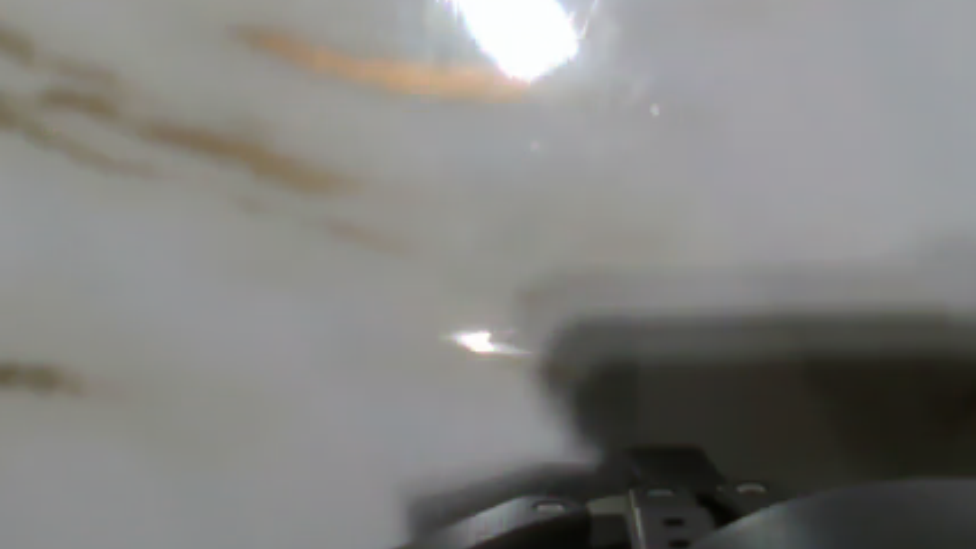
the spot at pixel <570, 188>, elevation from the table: 0 cm
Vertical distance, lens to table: 23 cm
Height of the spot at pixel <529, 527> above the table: 10 cm
